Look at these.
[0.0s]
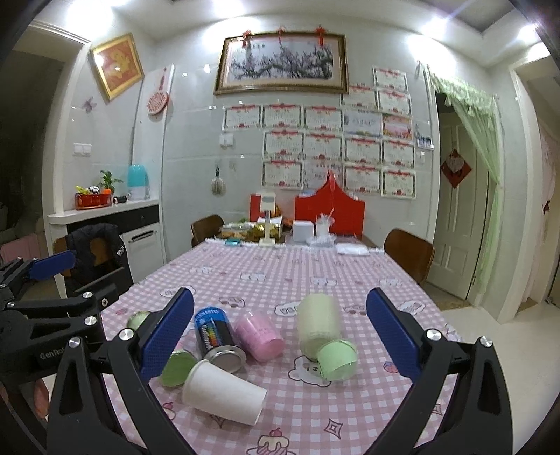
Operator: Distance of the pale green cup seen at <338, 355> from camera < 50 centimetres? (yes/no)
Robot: Yes.
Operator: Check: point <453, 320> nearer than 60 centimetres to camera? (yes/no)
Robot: No.
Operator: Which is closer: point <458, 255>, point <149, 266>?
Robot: point <149, 266>
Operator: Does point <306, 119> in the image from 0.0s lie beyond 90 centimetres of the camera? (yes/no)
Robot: Yes.
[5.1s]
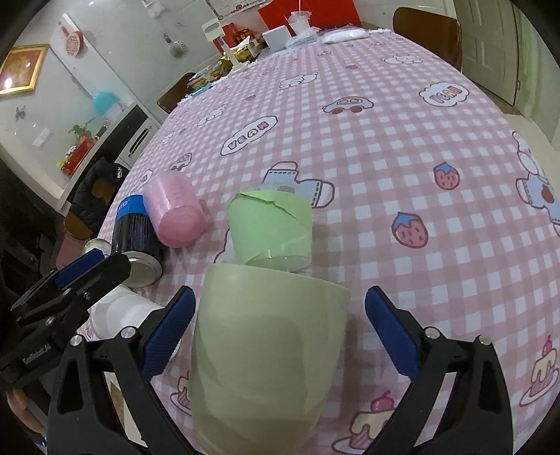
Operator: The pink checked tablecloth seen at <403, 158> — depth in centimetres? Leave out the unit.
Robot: 17
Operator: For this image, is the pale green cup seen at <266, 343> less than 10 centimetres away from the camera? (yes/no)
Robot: Yes.
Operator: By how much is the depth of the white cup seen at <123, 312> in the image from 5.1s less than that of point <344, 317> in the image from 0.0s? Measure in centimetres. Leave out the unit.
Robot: 29
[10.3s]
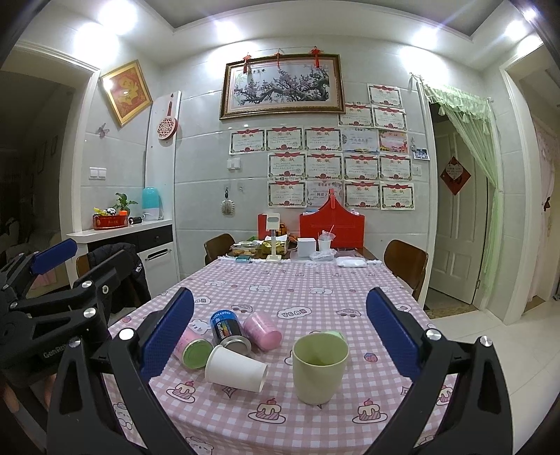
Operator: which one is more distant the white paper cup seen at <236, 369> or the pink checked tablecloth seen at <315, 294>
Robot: pink checked tablecloth
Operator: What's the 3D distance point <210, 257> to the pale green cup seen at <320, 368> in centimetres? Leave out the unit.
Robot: 96
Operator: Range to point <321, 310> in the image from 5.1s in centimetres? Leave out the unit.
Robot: 9
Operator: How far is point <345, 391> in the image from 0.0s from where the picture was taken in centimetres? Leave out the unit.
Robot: 24
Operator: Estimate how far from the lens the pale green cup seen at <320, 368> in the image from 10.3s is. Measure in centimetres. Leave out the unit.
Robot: 23
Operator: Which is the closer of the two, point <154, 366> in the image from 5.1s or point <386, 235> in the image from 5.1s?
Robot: point <154, 366> in the image from 5.1s
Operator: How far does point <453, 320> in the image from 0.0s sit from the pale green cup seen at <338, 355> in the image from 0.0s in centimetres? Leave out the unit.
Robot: 192
